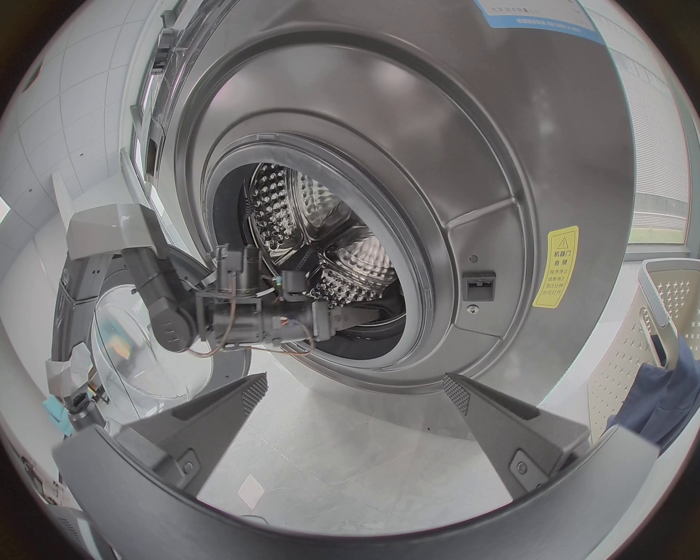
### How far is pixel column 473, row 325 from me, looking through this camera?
Estimated at 132 millimeters.

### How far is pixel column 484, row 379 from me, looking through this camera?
Estimated at 157 millimeters.

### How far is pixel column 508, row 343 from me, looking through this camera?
Estimated at 120 millimeters.

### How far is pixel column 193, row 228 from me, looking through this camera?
Estimated at 267 millimeters.

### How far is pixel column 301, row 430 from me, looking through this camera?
Estimated at 487 millimeters.

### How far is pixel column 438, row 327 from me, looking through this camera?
Estimated at 154 millimeters.

